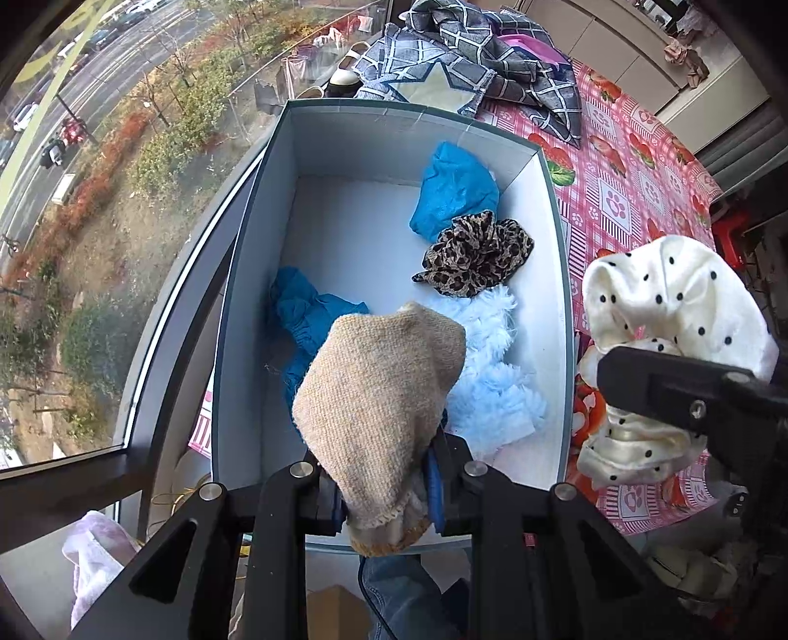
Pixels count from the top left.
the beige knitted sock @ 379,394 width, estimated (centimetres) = 4.3
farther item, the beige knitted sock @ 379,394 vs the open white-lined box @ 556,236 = open white-lined box
